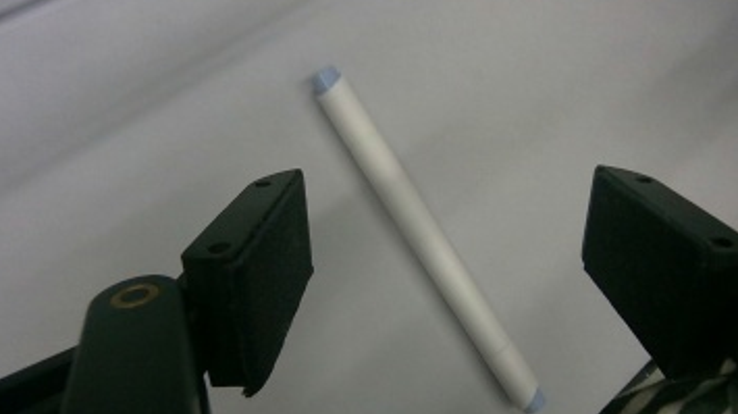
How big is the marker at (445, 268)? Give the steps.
True size ≈ 14.9 cm
Endpoints: (319, 71), (536, 411)
Apparent size = √((536 − 319)² + (411 − 71)²) = 403 px
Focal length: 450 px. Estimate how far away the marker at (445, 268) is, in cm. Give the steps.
Depth = focal length × true size ÷ apparent size = 450 × 14.9 ÷ 403 = 16.6 cm
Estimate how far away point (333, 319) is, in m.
0.163
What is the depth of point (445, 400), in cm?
17.0
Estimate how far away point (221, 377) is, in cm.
7.3
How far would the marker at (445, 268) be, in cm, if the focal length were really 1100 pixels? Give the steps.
Depth = focal length × true size ÷ apparent size = 1100 × 14.9 ÷ 403 = 40.7 cm
